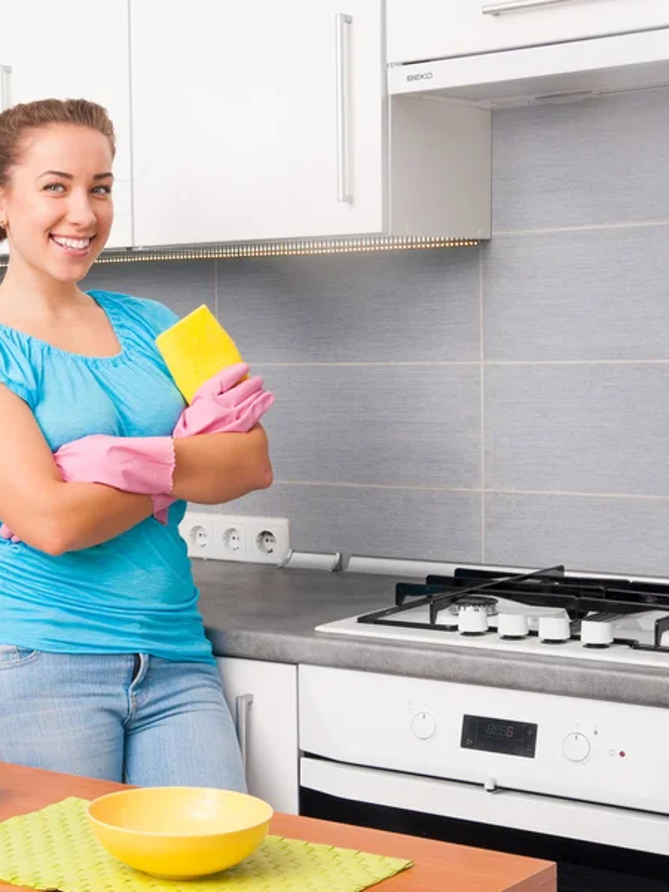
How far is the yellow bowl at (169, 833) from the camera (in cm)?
284.6
